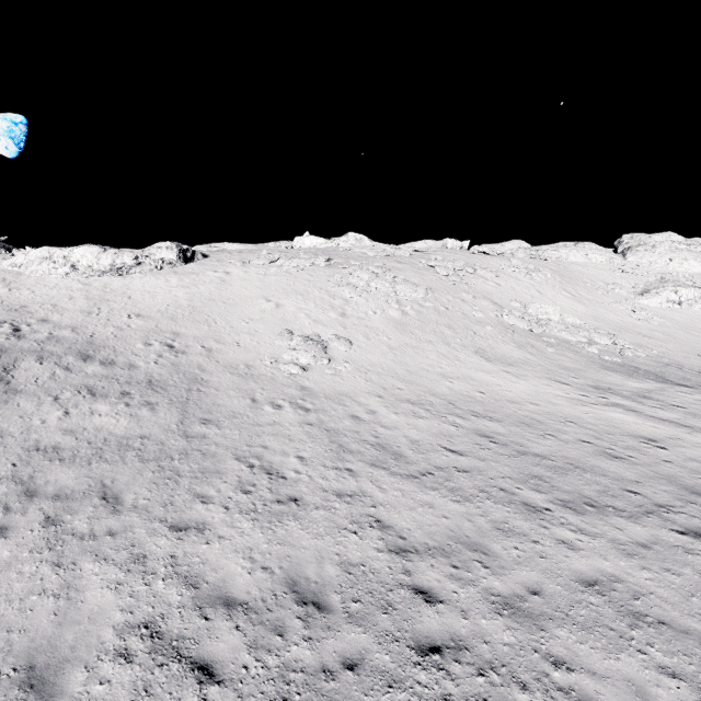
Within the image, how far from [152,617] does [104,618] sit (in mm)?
799

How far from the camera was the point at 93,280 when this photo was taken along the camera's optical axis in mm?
27953

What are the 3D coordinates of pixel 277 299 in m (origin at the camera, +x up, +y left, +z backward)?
(3.78, 5.40, -26.00)

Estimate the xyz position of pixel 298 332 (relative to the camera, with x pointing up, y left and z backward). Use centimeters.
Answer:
(112, 321, -2166)

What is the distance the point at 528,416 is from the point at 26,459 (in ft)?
58.7

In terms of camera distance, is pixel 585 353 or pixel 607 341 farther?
pixel 607 341

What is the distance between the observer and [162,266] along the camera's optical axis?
3142 centimetres

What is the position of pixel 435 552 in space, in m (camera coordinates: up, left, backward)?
(-4.70, -1.98, -8.16)

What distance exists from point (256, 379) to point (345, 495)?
8.28 meters

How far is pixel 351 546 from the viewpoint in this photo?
26.7ft

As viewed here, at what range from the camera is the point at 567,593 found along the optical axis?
7344mm

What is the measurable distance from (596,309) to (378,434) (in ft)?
107

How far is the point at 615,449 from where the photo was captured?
13.3 metres

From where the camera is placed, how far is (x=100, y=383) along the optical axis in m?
14.3

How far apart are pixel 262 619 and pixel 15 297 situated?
89.9ft

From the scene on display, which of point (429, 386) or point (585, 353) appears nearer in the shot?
point (429, 386)

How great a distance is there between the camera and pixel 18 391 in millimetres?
12914

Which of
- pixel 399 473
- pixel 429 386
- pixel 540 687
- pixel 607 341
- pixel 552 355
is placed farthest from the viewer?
pixel 607 341

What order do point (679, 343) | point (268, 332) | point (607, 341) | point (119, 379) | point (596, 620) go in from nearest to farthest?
1. point (596, 620)
2. point (119, 379)
3. point (268, 332)
4. point (607, 341)
5. point (679, 343)

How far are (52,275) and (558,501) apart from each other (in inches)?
1441

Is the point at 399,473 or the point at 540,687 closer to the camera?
the point at 540,687

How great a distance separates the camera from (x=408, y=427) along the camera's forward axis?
45.4 feet

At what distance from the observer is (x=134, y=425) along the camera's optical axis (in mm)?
12055
